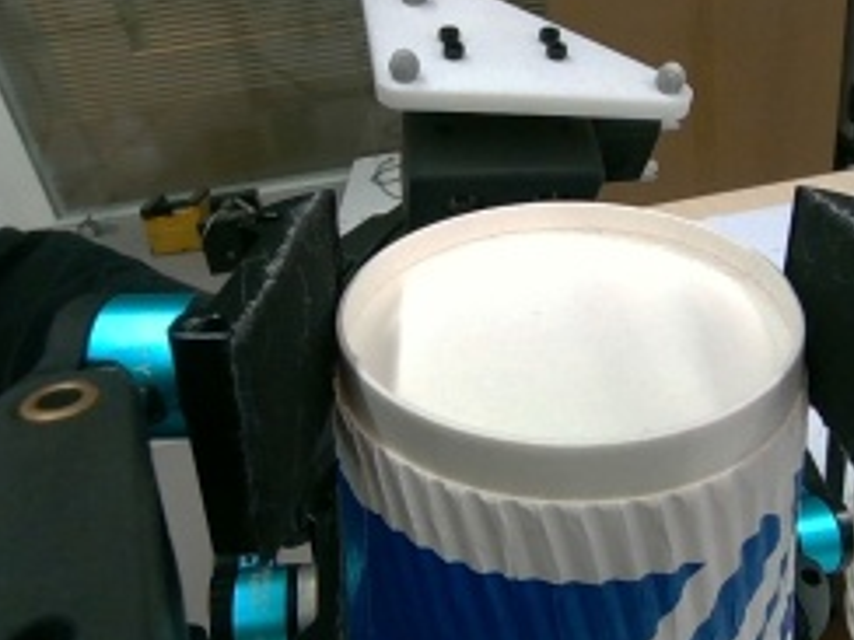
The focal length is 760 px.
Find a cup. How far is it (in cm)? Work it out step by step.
Position in the image: (558, 393)
Edge pixels: (337, 454), (803, 454)
Size in the image = 803 − 337 = 466 px
Real size ≈ 5.4 cm
Depth = focal length × real size ÷ size in the image = 760 × 5.4 ÷ 466 = 8.8 cm
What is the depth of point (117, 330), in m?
0.083
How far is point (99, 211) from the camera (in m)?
2.664
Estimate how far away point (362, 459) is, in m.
0.085
